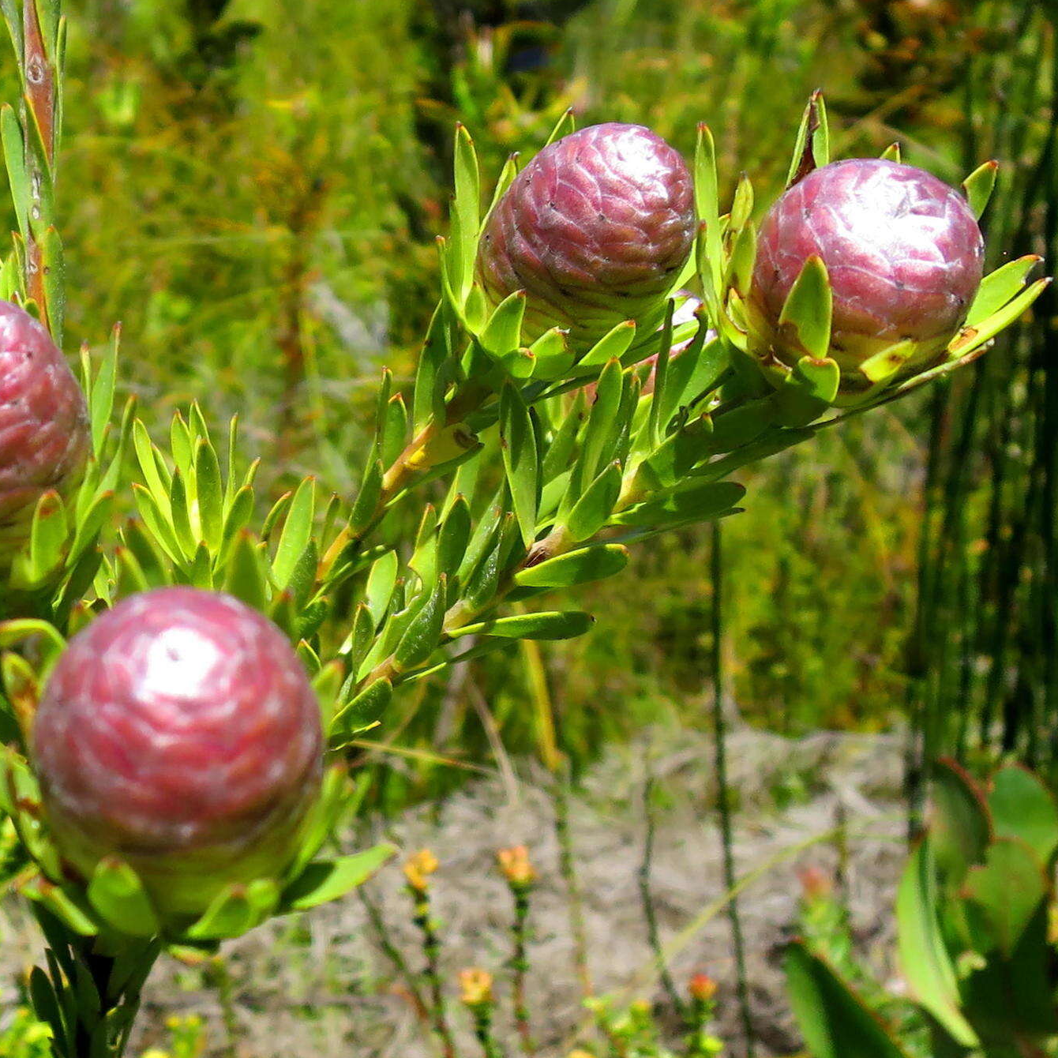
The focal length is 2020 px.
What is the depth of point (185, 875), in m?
0.24
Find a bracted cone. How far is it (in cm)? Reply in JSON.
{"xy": [180, 745], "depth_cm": 23.6}
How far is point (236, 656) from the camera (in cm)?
23.7
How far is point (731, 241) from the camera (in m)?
0.31
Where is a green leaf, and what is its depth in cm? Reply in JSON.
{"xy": [928, 946], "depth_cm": 53.9}
